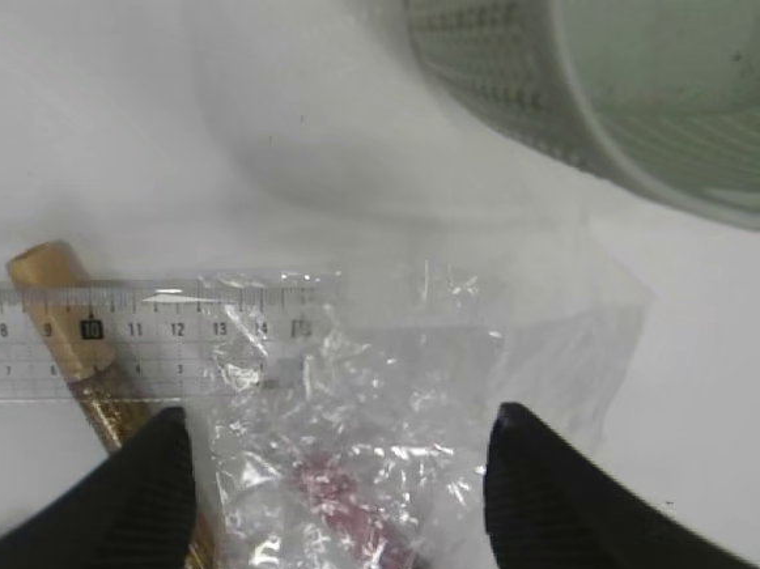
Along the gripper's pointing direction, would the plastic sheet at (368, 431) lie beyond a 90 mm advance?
Nope
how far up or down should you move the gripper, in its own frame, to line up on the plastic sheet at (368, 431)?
46 mm down
